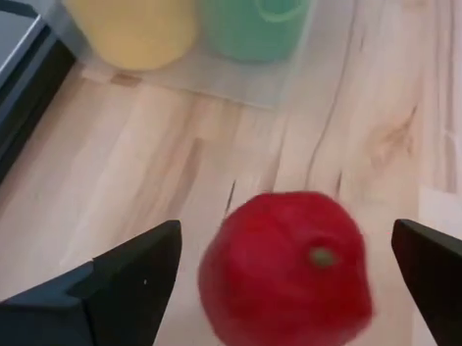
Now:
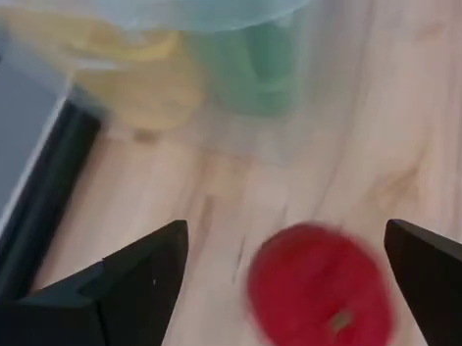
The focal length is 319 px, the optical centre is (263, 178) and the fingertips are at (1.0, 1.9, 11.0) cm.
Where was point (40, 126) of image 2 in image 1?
[8, 52]
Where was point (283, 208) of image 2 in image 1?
[277, 153]
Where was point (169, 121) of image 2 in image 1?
[156, 60]
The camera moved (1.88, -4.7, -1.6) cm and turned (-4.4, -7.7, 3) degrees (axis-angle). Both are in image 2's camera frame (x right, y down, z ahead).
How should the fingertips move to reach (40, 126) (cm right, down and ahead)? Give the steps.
Match in image 1: (8, 52)
Lens distortion: small
With the camera's turn undone = (8, 52) rotated by (4.4, 7.7, -3) degrees = (59, 48)
Parallax in y = 48 - 126 = -78 px
Pixels from centre = 48 - 178 = -130 px
Depth = (focal length · move down - pixels from centre · move ahead) / parallax = (319 · (-4.7) - (-130) · (-1.6)) / (-78) = (-1499.3 - 208) / (-78) = -1707.3 / (-78) = 21.9 cm
Right of the camera ≈ -15.5 cm
Down from the camera ≈ -3.6 cm
Offset = (right, down, depth) - fingertips = (-15.5, -3.6, 21.9) - (1.0, 1.9, 11.0) = (-16.5, -5.5, 10.9) cm
If I closed now, would that point be between the fingertips? no
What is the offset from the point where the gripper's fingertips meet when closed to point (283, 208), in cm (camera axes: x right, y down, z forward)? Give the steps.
Match in image 1: (277, 153)
Lens distortion: small
With the camera's turn undone = (277, 153) rotated by (4.4, 7.7, -3) degrees = (319, 126)
Parallax in y = 126 - 208 = -82 px
Pixels from centre = 126 - 178 = -52 px
Depth = (focal length · move down - pixels from centre · move ahead) / parallax = (319 · (-4.7) - (-52) · (-1.6)) / (-82) = (-1499.3 - 83.2) / (-82) = -1582.5 / (-82) = 19.3 cm
Right of the camera = (x - centre x) · depth / focal length = (283 - 263) · 19.3 / 319 = 1.2 cm
Down from the camera = (y - centre y) · depth / focal length = (208 - 178) · 19.3 / 319 = 1.8 cm
Offset = (right, down, depth) - fingertips = (1.2, 1.8, 19.3) - (1.0, 1.9, 11.0) = (0.2, -0.1, 8.3) cm
If I closed now, would that point be between the fingertips? no
